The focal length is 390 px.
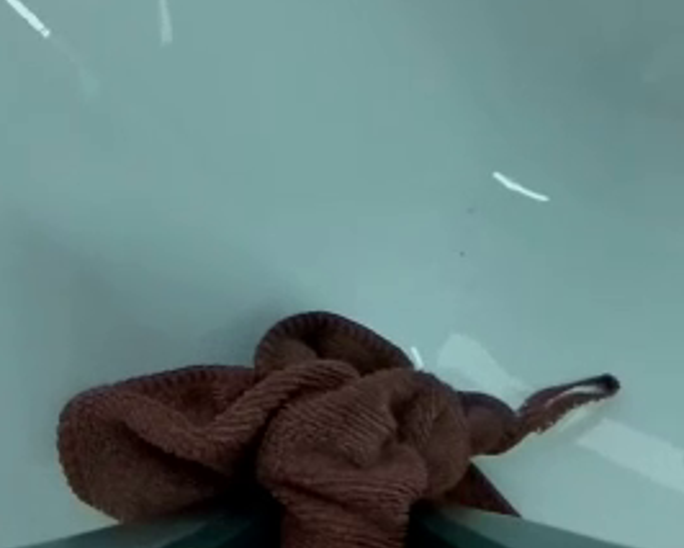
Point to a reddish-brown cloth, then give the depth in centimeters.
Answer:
[322, 459], 8.3 centimeters

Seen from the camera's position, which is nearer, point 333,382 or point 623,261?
point 333,382

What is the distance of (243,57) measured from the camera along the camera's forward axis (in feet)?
0.41

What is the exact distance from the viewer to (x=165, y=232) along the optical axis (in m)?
0.12

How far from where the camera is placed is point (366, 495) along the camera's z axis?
79 mm

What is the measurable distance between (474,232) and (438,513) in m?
0.09

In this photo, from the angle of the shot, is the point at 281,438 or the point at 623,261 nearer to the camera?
the point at 281,438

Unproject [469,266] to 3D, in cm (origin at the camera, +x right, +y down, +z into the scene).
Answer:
(4.6, -0.3, 13.5)

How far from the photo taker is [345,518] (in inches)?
3.08

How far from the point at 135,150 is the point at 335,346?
9.1cm

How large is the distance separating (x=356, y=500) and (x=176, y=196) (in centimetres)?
10.2

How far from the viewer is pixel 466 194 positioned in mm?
135

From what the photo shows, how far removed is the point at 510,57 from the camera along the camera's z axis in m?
0.13

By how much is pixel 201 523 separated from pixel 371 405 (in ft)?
0.16

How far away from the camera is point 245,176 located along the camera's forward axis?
0.396 feet

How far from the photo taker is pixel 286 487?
0.08 m

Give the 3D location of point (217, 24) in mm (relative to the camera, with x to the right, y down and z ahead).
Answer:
(-44, -89, 123)

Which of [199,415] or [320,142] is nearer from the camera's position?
[199,415]
